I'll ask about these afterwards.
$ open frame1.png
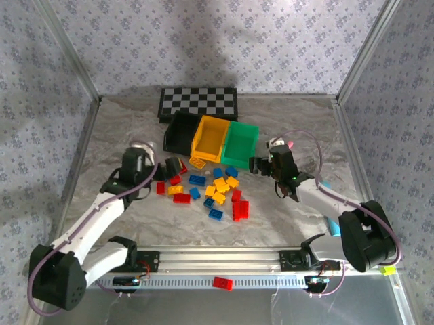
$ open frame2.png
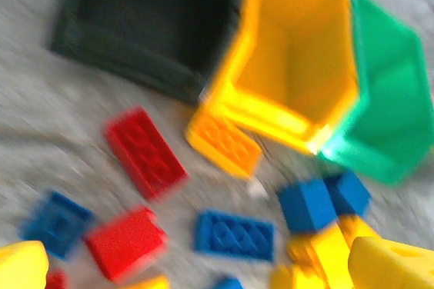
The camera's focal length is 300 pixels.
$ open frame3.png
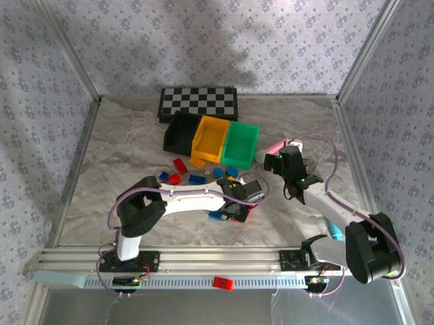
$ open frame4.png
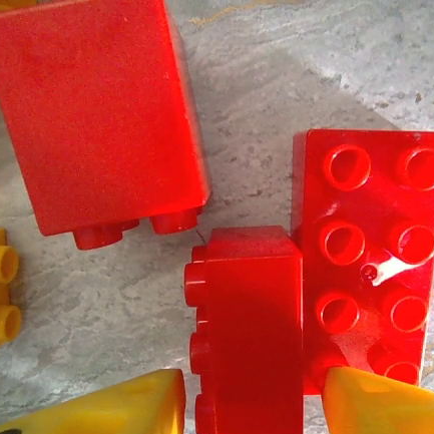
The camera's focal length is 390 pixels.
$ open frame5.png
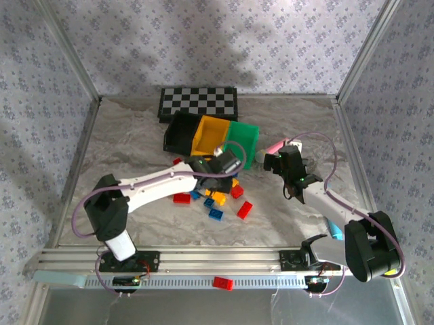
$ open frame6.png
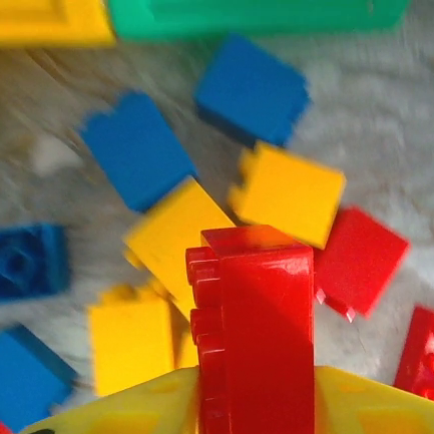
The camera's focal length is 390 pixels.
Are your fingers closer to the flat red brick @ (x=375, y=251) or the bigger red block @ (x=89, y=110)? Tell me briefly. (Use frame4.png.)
The answer is the flat red brick.
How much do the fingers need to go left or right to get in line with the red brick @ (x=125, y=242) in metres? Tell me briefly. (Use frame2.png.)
It's 0.043 meters left.
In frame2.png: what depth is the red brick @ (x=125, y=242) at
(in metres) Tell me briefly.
It's 0.186 meters away.
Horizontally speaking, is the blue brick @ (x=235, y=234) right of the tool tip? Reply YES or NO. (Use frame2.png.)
YES
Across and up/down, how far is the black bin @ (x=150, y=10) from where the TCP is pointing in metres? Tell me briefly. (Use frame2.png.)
0.043 meters left and 0.061 meters up.
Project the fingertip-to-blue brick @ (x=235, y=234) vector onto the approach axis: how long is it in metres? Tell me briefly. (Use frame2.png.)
0.112 meters.
